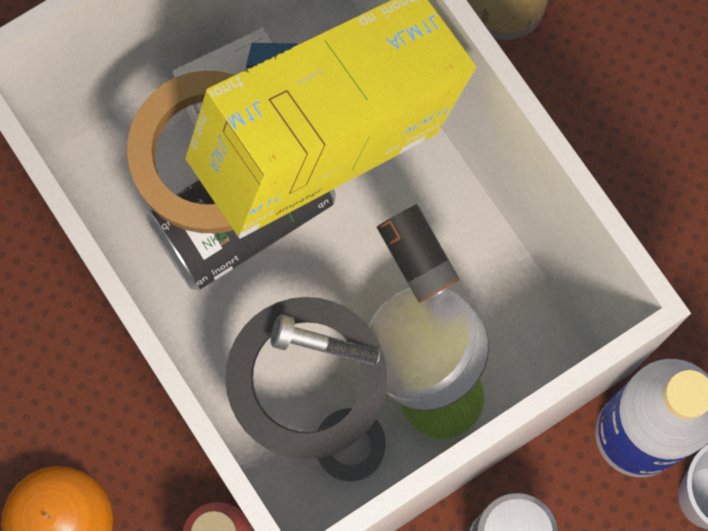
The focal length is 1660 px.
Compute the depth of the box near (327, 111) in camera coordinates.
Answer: 1.03 metres.
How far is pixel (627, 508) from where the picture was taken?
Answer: 1.23 metres.
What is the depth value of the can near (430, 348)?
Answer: 1.15 metres.
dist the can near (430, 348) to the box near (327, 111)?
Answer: 0.21 metres.
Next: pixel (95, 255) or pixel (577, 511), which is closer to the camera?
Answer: Pixel (95, 255).
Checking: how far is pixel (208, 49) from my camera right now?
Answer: 1.29 metres.
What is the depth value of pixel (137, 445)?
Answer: 1.24 metres.
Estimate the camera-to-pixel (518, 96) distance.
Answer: 1.07 metres.
